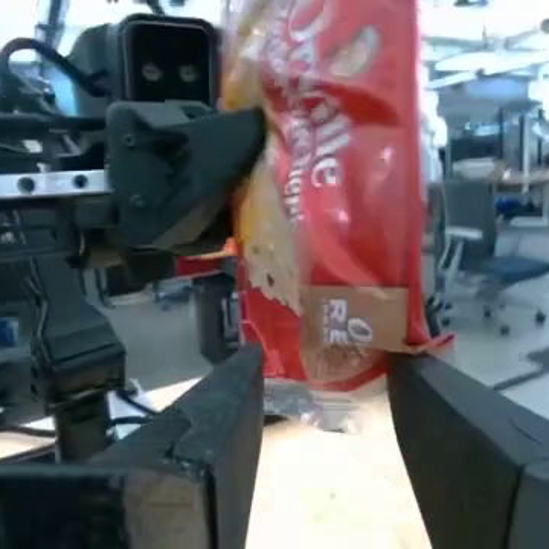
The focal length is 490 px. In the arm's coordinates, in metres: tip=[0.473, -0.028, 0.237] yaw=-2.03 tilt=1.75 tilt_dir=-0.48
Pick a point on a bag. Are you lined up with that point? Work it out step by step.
Bag: pixel (330, 199)
Going straight down, the gripper lands at: (324, 360)
Gap right in the image ≈ 0.005 m
Gap up in the image ≈ 0.004 m
Image right, in the arm's axes = (cos(yaw), sin(yaw)) = (cos(-2.03), sin(-2.03)) = (-0.443, -0.896)
Image up, in the arm's axes = (-sin(yaw), cos(yaw)) = (0.896, -0.443)
Move = gap right × image right + gap up × image up = 0.005 × (-0.443, -0.896) + 0.004 × (0.896, -0.443) = (0.001, -0.006) m
New position = tip + move = (0.473, -0.028) + (0.001, -0.006) = (0.474, -0.034) m
Length of the move = √(0.001² + (-0.006)²) = 0.006 m
Lined up (within 0.02 m)? 0.006 < 0.02, so yes
